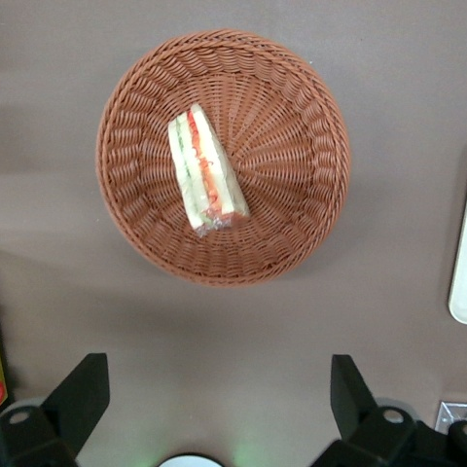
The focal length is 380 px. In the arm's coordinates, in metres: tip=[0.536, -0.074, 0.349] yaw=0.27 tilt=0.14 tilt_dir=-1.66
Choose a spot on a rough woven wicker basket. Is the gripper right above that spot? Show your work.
Rough woven wicker basket: pixel (274, 116)
Going straight down, the gripper lands at: (252, 201)
Offset right in the image ≈ 0.028 m
Offset up in the image ≈ 0.103 m
Image right, in the arm's axes = (cos(yaw), sin(yaw)) = (cos(0.27), sin(0.27)) = (0.964, 0.267)
Image up, in the arm's axes = (-sin(yaw), cos(yaw)) = (-0.267, 0.964)
Move = offset right × image right + offset up × image up = 0.028 × (0.964, 0.267) + 0.103 × (-0.267, 0.964) = (-0.001, 0.107) m
Target = tip + move = (0.536, -0.074) + (-0.001, 0.107) = (0.535, 0.033) m
Distance to move = √((-0.001)² + 0.107²) = 0.107 m
Lined up (within 0.02 m)? 0.107 ≥ 0.02, so no
